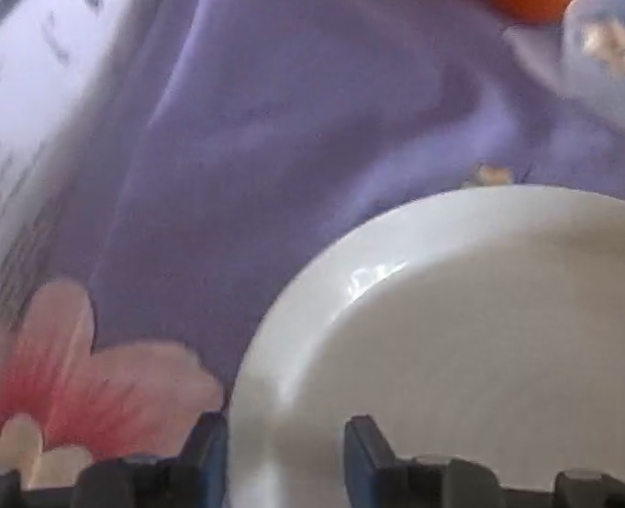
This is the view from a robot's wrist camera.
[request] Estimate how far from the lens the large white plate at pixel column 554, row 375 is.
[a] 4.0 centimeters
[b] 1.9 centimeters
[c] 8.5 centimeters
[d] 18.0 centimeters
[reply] [d]
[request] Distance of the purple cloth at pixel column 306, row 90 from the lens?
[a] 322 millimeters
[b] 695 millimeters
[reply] [a]
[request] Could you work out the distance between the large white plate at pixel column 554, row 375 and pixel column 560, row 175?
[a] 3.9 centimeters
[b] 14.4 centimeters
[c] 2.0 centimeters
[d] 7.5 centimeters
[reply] [b]
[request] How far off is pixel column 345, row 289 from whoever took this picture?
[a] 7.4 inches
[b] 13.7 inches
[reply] [a]
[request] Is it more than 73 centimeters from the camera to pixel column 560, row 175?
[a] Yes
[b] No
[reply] [b]
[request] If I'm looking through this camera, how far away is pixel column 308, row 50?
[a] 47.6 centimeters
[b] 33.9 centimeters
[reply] [b]
